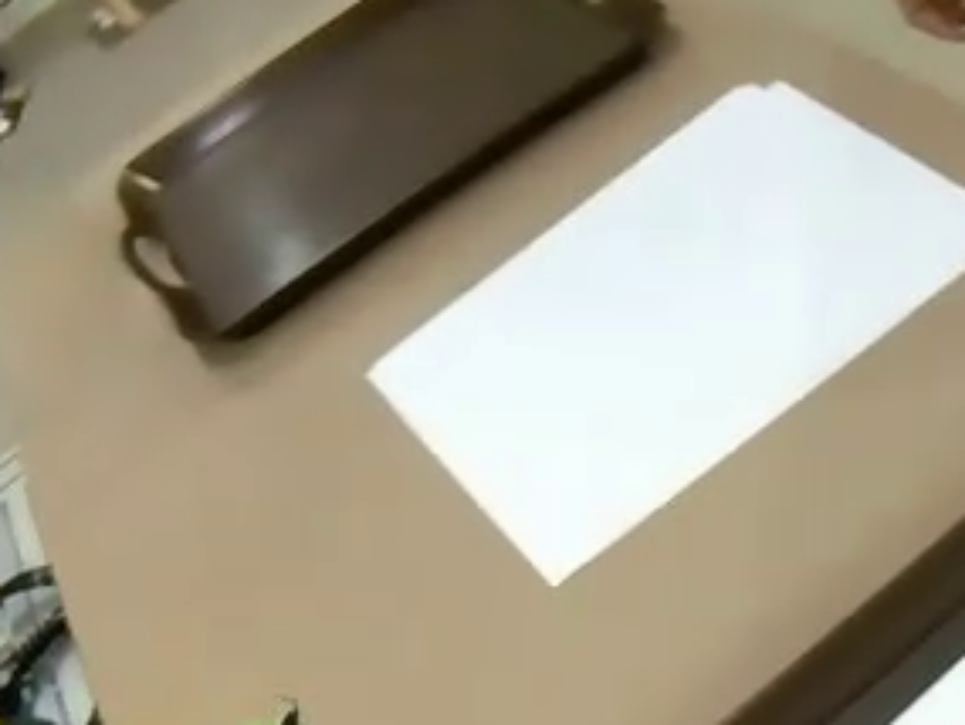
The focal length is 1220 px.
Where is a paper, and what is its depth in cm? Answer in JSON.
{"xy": [770, 242], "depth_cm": 66.6}
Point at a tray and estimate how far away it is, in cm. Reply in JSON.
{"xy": [485, 42], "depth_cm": 89.4}
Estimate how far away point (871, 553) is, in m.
0.521
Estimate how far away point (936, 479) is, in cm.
53.5
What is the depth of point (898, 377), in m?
0.579
